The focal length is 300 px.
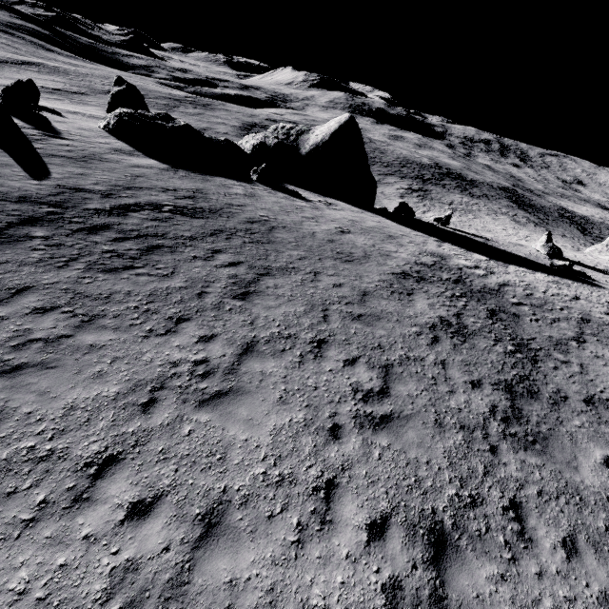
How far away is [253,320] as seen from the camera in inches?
369

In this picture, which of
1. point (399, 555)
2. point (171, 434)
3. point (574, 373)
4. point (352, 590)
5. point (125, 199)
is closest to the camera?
point (352, 590)

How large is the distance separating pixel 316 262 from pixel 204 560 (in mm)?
10657

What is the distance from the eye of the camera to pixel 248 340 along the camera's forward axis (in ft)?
28.5

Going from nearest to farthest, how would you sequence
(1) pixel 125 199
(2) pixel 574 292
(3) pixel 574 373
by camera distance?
(3) pixel 574 373, (1) pixel 125 199, (2) pixel 574 292

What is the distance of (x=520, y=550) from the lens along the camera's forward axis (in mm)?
5852

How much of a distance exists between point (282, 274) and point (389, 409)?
6.37 metres

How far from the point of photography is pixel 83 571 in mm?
4285

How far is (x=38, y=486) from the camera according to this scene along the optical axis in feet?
16.2

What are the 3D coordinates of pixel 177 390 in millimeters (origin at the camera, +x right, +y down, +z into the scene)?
(-2880, 1952, 6902)

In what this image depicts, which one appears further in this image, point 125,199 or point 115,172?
point 115,172

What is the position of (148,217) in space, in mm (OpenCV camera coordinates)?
(-6550, -3666, 12820)

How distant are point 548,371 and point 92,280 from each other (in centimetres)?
1547

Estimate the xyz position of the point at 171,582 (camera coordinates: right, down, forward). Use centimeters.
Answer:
(-192, 402, 440)

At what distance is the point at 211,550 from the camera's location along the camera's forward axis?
189 inches

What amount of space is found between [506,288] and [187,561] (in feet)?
58.4

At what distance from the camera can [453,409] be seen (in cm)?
840

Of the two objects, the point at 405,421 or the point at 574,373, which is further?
the point at 574,373

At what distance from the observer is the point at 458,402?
8.65 m

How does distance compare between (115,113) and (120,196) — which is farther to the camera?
(115,113)

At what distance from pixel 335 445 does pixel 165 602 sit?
3.76 metres

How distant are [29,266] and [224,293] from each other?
5.54m

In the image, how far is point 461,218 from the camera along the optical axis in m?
47.1
